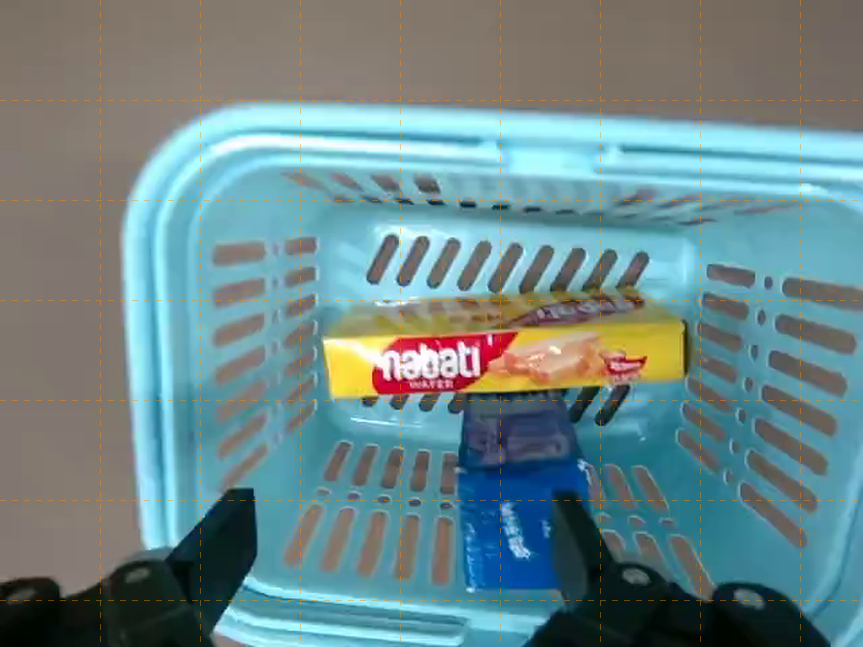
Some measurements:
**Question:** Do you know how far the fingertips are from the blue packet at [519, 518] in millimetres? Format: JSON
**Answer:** {"value_mm": 81}

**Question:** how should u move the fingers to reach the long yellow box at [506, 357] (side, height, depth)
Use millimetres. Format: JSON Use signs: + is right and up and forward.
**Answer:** {"right_mm": 46, "up_mm": 19, "forward_mm": 135}

